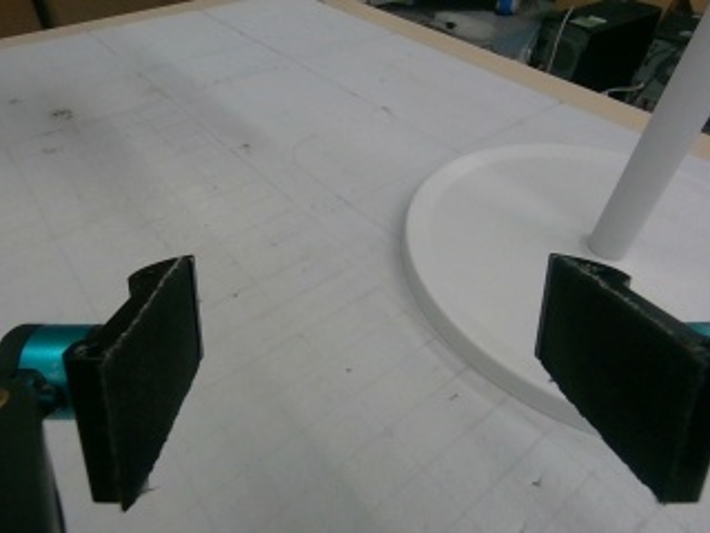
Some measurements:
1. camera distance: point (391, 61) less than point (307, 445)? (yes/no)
no
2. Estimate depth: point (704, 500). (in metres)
Maybe 0.173 m.
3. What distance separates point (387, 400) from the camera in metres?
Its depth is about 0.195 m.
